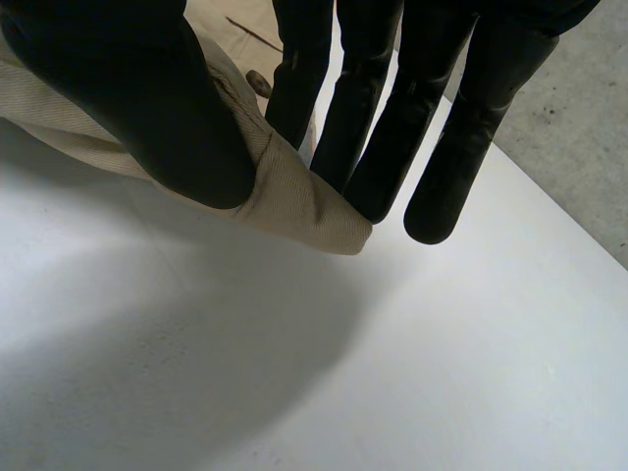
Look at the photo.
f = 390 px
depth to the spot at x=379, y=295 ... 8 in
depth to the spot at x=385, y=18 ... 5 in
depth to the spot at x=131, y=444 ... 4 in
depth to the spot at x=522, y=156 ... 22 in
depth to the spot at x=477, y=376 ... 8 in
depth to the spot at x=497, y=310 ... 10 in
